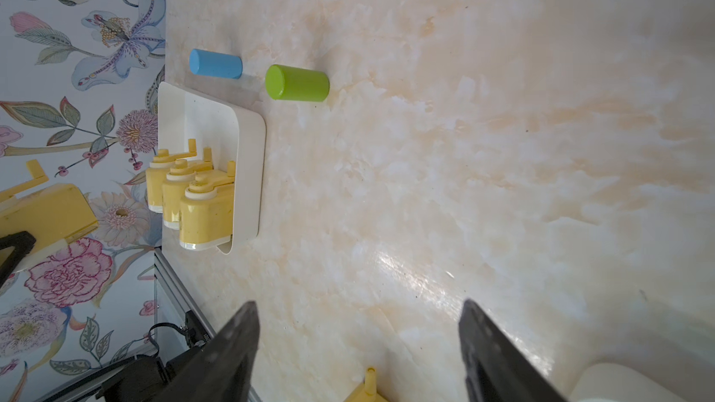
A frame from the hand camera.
Prompt: For the green cylinder at pixel (x=298, y=84), the stationary target, which direction must the yellow sharpener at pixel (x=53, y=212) be moved horizontally in the image?
Response: right

Prompt: Camera directions only: what left/right, up/down and forward/back move takes the small blue cylinder at pixel (x=210, y=63) to the yellow sharpener at pixel (x=53, y=212)? Give it in cm. Positive means right and down and forward.
Response: [-14.5, +16.7, -5.0]

Prompt: Image-space vertical direction needed to move the green cylinder at pixel (x=298, y=84) onto the yellow sharpener: up or down?
Response: down

